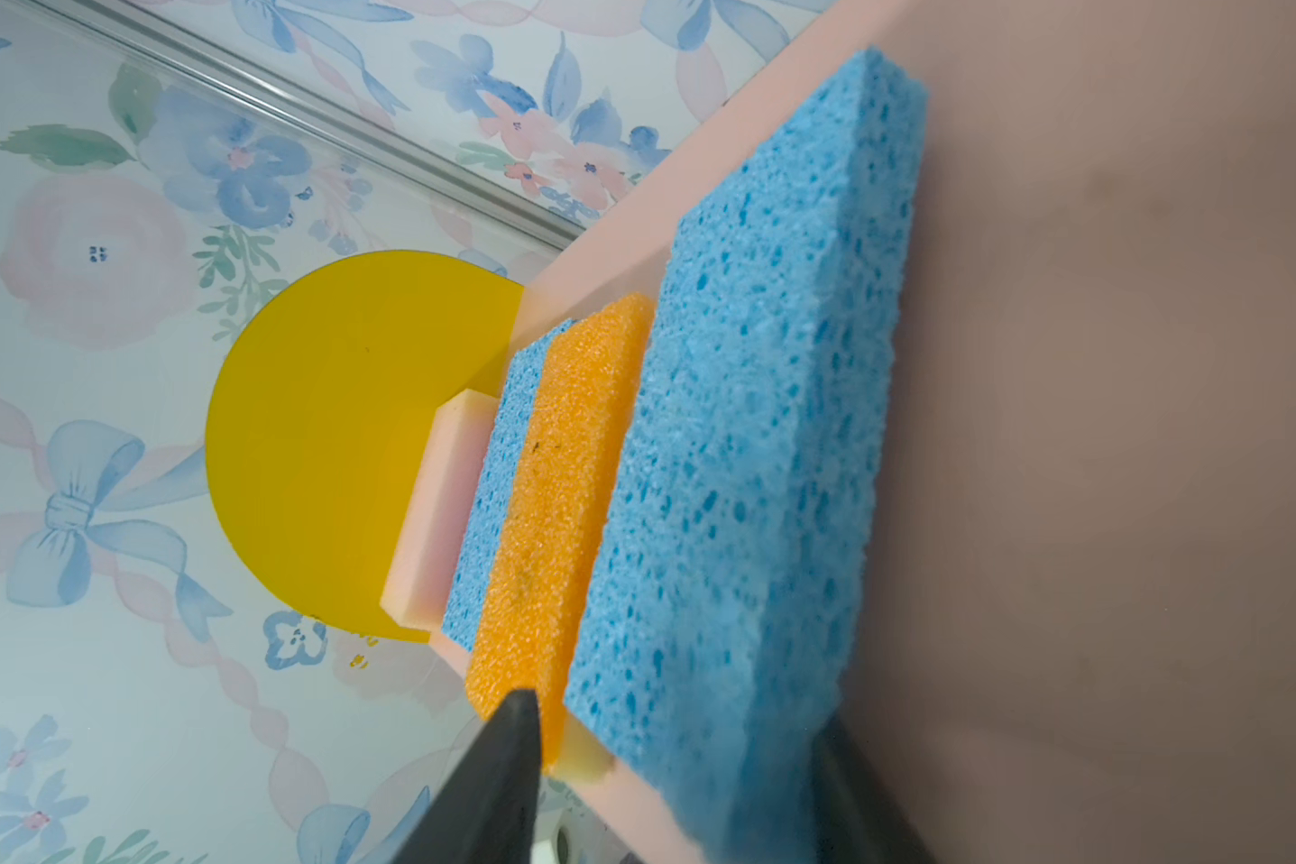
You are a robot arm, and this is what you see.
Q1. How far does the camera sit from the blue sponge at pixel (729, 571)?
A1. The camera is 9.2 centimeters from the blue sponge at pixel (729, 571).

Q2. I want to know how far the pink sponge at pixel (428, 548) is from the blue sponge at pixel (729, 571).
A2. Somewhere around 21.5 centimeters.

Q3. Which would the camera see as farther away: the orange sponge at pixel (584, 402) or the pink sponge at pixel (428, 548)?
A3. It would be the pink sponge.

